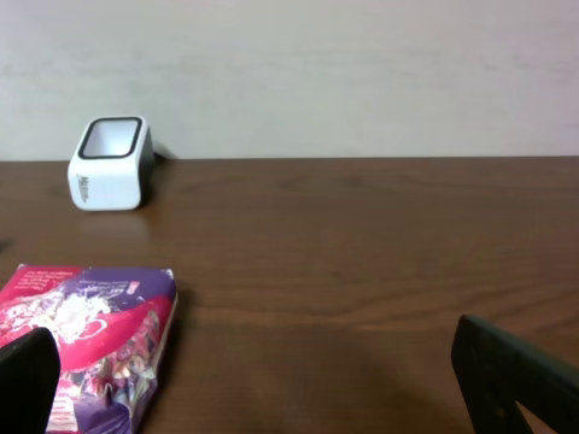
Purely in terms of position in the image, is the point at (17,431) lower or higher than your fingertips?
The point at (17,431) is lower in the image.
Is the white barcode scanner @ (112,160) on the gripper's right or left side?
Left for the white barcode scanner @ (112,160).
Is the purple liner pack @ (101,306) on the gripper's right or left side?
Left for the purple liner pack @ (101,306).
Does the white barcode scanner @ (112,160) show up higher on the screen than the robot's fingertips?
Yes.
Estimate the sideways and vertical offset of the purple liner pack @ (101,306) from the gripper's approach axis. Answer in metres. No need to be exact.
Move the gripper 0.10 metres left and 0.09 metres down.
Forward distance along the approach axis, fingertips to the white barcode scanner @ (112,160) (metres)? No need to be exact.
0.38 metres forward.
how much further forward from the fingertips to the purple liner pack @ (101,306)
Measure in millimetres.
138 millimetres from the fingertips.
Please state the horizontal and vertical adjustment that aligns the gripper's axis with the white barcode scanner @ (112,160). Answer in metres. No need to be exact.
Shift 0.16 metres left and 0.06 metres down.
